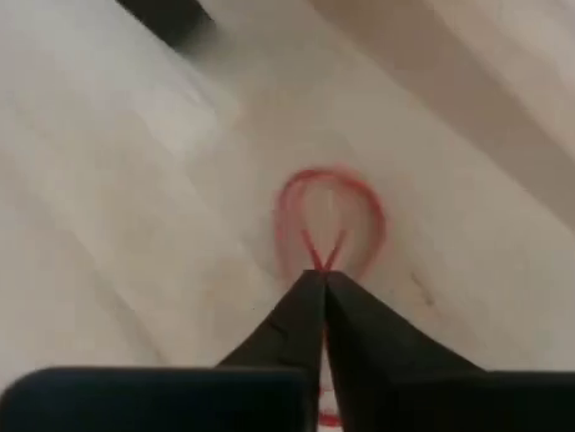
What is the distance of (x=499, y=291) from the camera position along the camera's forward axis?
0.117 meters

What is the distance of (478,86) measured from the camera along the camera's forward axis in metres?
0.118

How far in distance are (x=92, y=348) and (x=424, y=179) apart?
0.122 m

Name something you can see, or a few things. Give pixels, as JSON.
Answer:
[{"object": "red rubber band", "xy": [328, 220]}]

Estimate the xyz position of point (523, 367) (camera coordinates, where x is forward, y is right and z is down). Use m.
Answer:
(0.115, 0.069, 0.044)

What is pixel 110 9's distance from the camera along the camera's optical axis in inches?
5.38

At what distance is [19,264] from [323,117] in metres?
0.117

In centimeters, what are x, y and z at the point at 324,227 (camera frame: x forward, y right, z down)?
(12.5, 1.2, 0.4)

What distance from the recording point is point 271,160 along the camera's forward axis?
0.127 metres

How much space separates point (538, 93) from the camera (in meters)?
0.115

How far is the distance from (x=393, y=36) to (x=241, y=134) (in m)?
0.055

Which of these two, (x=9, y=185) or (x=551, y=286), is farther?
(x=9, y=185)

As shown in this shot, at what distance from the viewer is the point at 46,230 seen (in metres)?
0.140

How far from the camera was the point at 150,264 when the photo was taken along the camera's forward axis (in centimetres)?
13.4

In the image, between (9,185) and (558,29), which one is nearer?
(558,29)

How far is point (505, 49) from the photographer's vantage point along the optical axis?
0.117 meters

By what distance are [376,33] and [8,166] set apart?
5.24 inches
